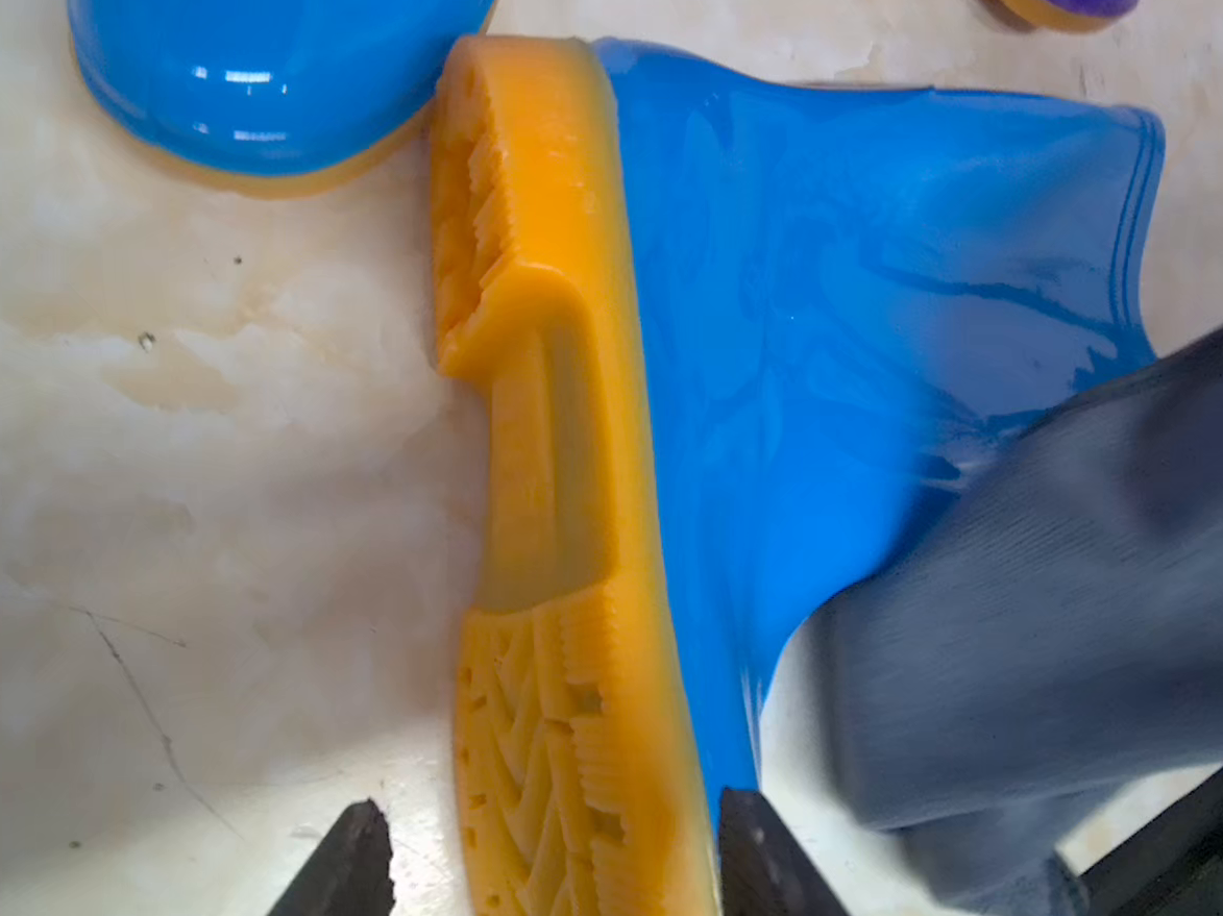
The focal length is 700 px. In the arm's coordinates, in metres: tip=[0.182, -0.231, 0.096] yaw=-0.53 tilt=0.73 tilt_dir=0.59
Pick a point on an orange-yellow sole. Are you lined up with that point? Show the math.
Orange-yellow sole: pixel (587, 845)
Going straight down, the gripper lands at: (417, 726)
Error right in the picture ≈ 0.016 m
Error up in the picture ≈ -0.008 m
Picture right, in the arm's axes = (cos(yaw), sin(yaw)) = (cos(-0.53), sin(-0.53)) = (0.863, -0.506)
Picture up, in the arm's axes = (-sin(yaw), cos(yaw)) = (0.506, 0.863)
Move = error right × picture right + error up × picture up = 0.016 × (0.863, -0.506) + (-0.008) × (0.506, 0.863) = (0.010, -0.015) m
New position = tip + move = (0.182, -0.231) + (0.010, -0.015) = (0.192, -0.246) m
Distance to move = √(0.010² + (-0.015)²) = 0.018 m
Lined up (within 0.02 m)? 0.018 < 0.02, so yes
